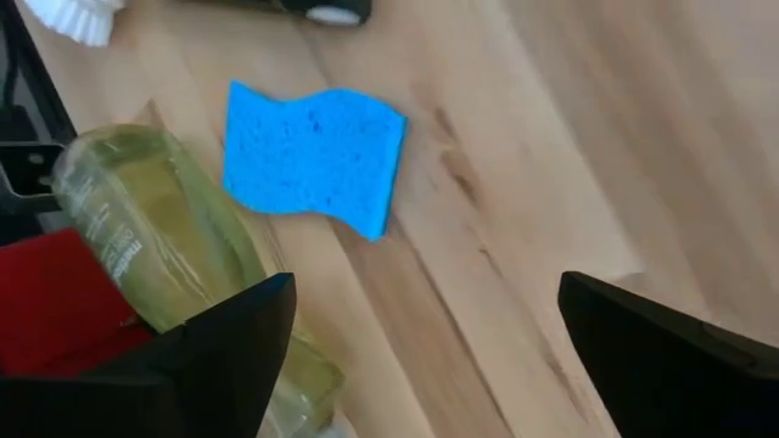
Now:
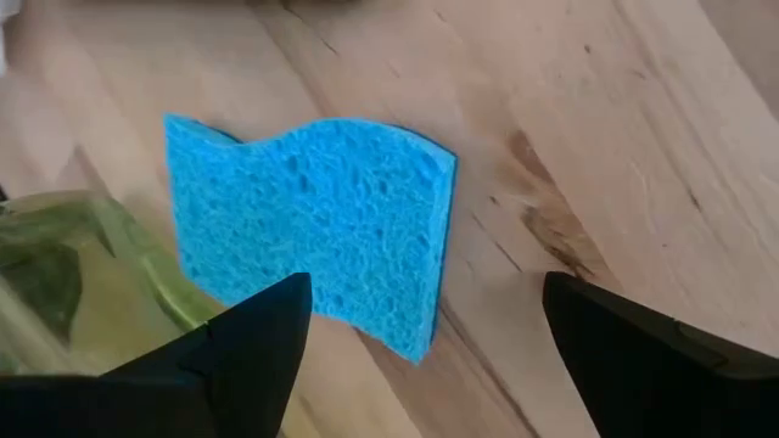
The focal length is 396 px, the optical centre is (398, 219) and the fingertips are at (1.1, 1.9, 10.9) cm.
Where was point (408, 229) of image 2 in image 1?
[375, 157]
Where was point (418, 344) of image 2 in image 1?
[374, 230]
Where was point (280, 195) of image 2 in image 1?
[300, 134]
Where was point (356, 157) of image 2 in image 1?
[349, 113]
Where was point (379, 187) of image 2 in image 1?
[360, 131]
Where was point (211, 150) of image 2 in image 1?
[260, 103]
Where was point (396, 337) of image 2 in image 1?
[360, 224]
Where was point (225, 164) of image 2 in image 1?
[268, 113]
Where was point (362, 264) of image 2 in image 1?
[346, 177]
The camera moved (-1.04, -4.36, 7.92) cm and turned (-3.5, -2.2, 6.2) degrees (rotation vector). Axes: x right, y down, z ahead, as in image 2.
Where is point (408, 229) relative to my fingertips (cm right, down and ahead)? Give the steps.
Match in image 1: (375, 157)
Lens distortion: small
With the camera's turn undone = (375, 157) rotated by (3.5, 2.2, -6.2) degrees = (382, 134)
Disparity in y = 134 - 229 = -95 px
Pixels from centre = 134 - 219 = -85 px
Depth = (focal length · move down - pixels from centre · move ahead) / disparity = (396 · (-4.36) - (-85) · 7.92) / (-95) = (-1726.56 - (-673.2)) / (-95) = -1053.36 / (-95) = 11.1 cm
Right of the camera = (x - centre x) · depth / focal length = (408 - 398) · 11.1 / 396 = 0.3 cm
Down from the camera = (y - centre y) · depth / focal length = (229 - 219) · 11.1 / 396 = 0.3 cm
Offset = (right, down, depth) - fingertips = (0.3, 0.3, 11.1) - (1.1, 1.9, 10.9) = (-0.8, -1.6, 0.2) cm
Between the fingers? maybe
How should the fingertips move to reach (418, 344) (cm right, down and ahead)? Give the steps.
Match in image 1: (374, 230)
Lens distortion: small
With the camera's turn undone = (374, 230) rotated by (3.5, 2.2, -6.2) degrees = (389, 208)
Disparity in y = 208 - 344 = -136 px
Pixels from centre = 208 - 219 = -11 px
Depth = (focal length · move down - pixels from centre · move ahead) / disparity = (396 · (-4.36) - (-11) · 7.92) / (-136) = (-1726.56 - (-87.12)) / (-136) = -1639.44 / (-136) = 12.1 cm
Right of the camera = (x - centre x) · depth / focal length = (418 - 398) · 12.1 / 396 = 0.6 cm
Down from the camera = (y - centre y) · depth / focal length = (344 - 219) · 12.1 / 396 = 3.8 cm
Offset = (right, down, depth) - fingertips = (0.6, 3.8, 12.1) - (1.1, 1.9, 10.9) = (-0.5, 1.9, 1.2) cm
Between the fingers? no
